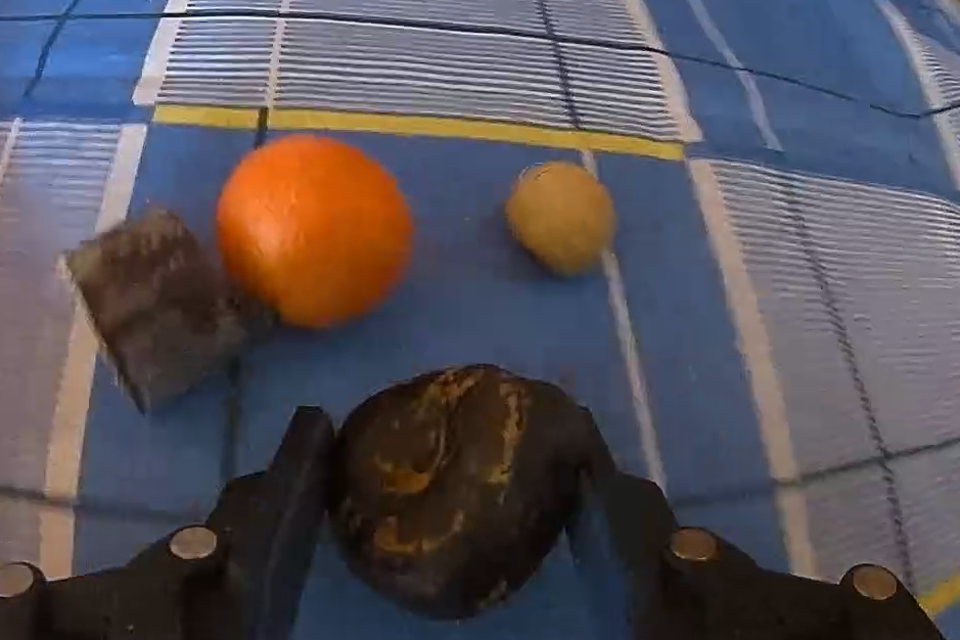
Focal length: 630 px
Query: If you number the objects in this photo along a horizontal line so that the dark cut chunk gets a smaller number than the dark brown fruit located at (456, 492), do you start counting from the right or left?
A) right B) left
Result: B) left
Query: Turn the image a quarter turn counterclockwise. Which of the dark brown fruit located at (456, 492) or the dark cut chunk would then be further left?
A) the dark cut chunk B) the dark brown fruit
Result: A) the dark cut chunk
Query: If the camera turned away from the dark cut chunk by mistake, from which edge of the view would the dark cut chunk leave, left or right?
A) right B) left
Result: B) left
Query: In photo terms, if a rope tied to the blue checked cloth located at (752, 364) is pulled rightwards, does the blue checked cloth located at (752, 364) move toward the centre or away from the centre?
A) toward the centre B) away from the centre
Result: B) away from the centre
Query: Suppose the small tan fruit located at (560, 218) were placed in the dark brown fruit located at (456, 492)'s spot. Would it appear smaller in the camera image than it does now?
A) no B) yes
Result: A) no
